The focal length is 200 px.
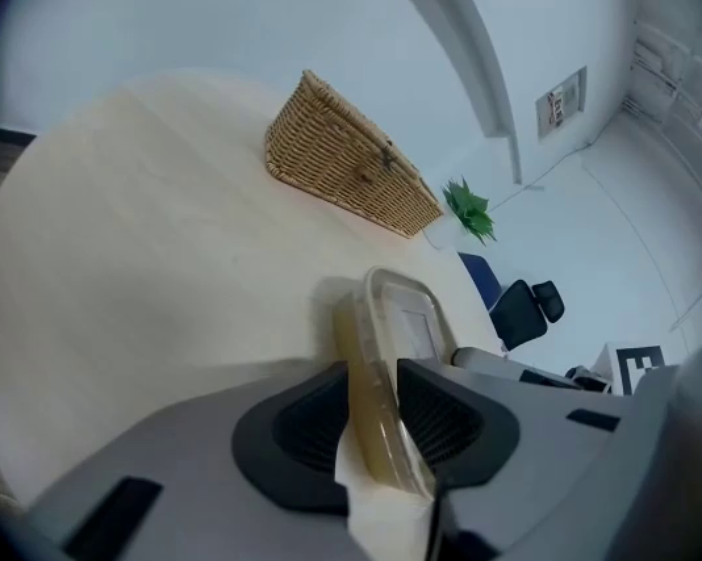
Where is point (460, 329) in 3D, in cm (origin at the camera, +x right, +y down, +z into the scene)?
(20.5, 9.5, 33.9)

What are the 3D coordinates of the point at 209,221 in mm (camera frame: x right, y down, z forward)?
(-95, -38, 115)

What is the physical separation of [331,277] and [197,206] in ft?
0.381

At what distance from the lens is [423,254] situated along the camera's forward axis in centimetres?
39.3

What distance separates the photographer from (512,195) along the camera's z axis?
4.406ft

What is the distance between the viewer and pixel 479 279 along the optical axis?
0.969 meters

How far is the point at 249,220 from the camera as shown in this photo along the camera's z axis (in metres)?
0.139

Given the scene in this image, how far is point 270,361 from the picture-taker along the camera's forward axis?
0.104 m

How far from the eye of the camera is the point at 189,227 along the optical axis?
103 mm

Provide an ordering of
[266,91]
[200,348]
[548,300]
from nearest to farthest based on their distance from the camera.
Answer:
[200,348]
[266,91]
[548,300]

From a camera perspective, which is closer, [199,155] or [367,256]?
[199,155]

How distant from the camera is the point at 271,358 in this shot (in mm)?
106

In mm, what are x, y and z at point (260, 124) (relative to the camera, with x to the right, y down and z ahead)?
(-130, -214, 217)

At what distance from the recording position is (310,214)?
0.196 metres

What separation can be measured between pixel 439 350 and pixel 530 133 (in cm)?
158.5

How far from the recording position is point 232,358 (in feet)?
0.300

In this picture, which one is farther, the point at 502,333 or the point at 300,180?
the point at 502,333

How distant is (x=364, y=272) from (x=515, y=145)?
5.021 feet

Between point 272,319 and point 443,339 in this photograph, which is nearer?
point 272,319

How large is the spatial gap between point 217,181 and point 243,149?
71mm

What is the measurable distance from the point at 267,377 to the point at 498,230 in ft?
6.445

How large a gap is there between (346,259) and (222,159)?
0.152 meters

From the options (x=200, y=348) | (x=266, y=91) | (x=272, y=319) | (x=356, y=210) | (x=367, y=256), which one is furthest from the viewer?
(x=266, y=91)
